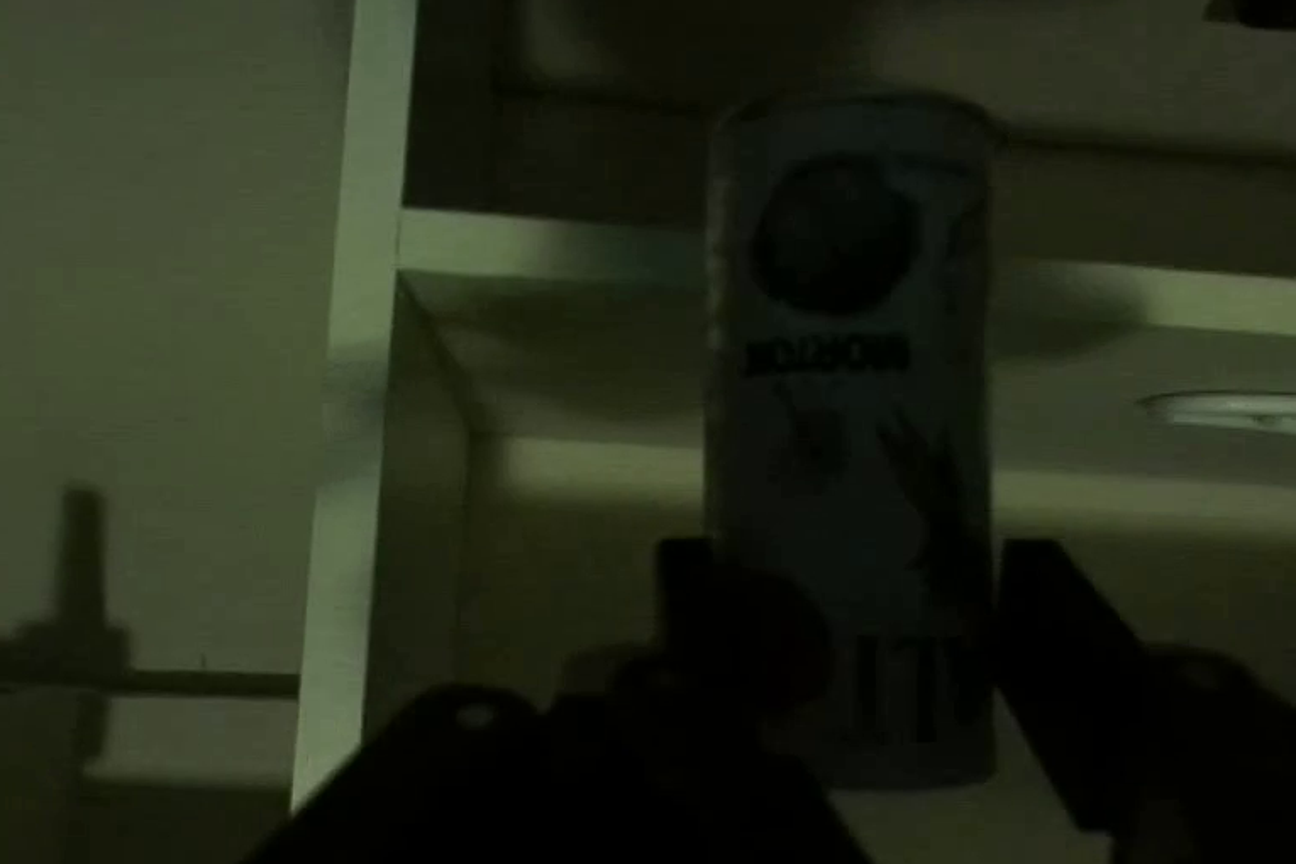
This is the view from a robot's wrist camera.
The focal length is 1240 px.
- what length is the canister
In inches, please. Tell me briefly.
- 3 in, roughly.
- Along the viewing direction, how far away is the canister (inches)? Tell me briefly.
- Roughly 6 in from the viewpoint.
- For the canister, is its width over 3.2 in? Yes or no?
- no
